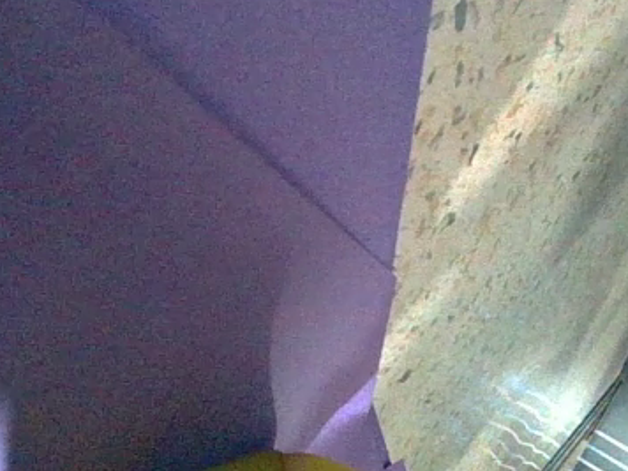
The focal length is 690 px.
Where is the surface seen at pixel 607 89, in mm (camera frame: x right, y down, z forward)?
(66, -33, 157)

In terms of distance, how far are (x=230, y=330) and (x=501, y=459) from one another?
25.6 centimetres

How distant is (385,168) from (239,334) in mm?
28

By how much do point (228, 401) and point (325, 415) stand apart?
0.097ft

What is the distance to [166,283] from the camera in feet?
0.20

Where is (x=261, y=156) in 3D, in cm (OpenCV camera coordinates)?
(-0.5, -0.8, 6.5)

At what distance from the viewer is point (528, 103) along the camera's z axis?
120 millimetres

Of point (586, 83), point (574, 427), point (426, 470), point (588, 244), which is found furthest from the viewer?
point (574, 427)

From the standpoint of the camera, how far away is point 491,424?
23.9 cm

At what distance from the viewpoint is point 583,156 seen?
166mm

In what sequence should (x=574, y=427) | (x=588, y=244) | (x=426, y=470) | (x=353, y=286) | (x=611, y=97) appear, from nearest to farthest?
(x=353, y=286) → (x=611, y=97) → (x=426, y=470) → (x=588, y=244) → (x=574, y=427)

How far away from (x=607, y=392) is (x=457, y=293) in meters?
0.58

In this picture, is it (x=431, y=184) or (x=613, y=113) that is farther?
(x=613, y=113)

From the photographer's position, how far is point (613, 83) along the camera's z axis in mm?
158

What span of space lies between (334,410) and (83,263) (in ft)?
0.21

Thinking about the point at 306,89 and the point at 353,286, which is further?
the point at 353,286

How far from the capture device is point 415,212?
0.10 meters

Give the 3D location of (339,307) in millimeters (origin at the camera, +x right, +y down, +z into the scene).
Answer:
(3, 10, 93)

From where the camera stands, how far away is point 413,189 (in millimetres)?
98

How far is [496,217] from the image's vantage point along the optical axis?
13.5cm

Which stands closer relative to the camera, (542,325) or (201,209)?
(201,209)

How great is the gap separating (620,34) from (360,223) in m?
0.09

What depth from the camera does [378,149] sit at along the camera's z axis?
0.08 m
